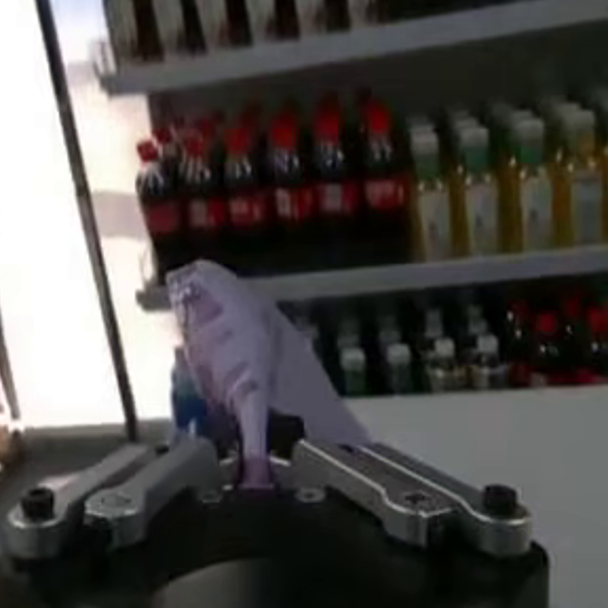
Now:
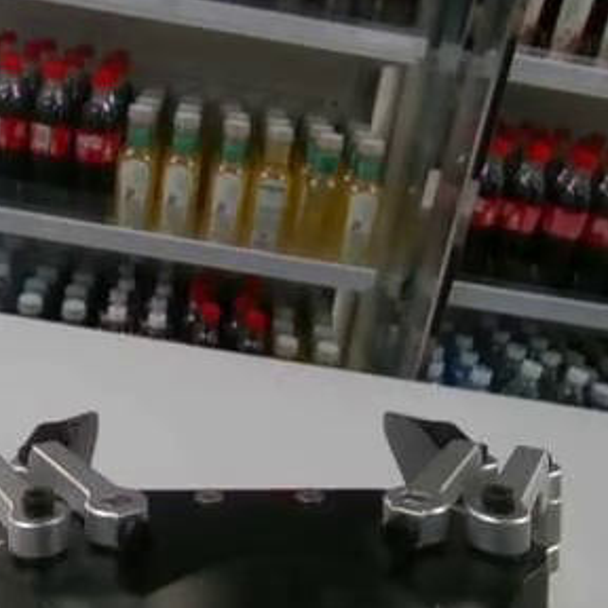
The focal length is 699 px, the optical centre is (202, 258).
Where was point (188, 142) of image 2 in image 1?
[481, 158]
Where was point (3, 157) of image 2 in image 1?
[296, 226]
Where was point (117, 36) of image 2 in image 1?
[350, 75]
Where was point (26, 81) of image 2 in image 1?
[300, 146]
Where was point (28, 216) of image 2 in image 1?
[339, 276]
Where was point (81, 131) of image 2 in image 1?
[368, 180]
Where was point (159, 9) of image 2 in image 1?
[423, 38]
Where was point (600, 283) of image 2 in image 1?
out of view
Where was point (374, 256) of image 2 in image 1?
out of view
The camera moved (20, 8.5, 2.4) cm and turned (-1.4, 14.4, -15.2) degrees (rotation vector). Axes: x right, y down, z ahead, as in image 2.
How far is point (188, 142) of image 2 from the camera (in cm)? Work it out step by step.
In image 1: (481, 158)
Lens distortion: small
Without the rotation = (481, 158) rotated by (1.4, -14.4, 15.2) degrees = (312, 197)
Disparity in x = 312 − 188 = 124 px
Pixels from centre = 312 − 202 = 110 px
Depth = (focal length × move right − pixels from centre × move ahead) ÷ disparity = (699 × 20 − 110 × 2.4) ÷ 124 = (13980 − 264) ÷ 124 = 13716 ÷ 124 = 110.6 cm
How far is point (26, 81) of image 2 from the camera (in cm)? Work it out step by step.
In image 1: (300, 146)
Lens distortion: small
Without the rotation = (300, 146) rotated by (1.4, -14.4, 15.2) degrees = (154, 136)
Disparity in x = 154 − 26 = 128 px
Pixels from centre = 154 − 202 = -48 px
Depth = (focal length × move right − pixels from centre × move ahead) ÷ disparity = (699 × 20 − (-48) × 2.4) ÷ 128 = (13980 − (-115.2)) ÷ 128 = 14095.2 ÷ 128 = 110.1 cm
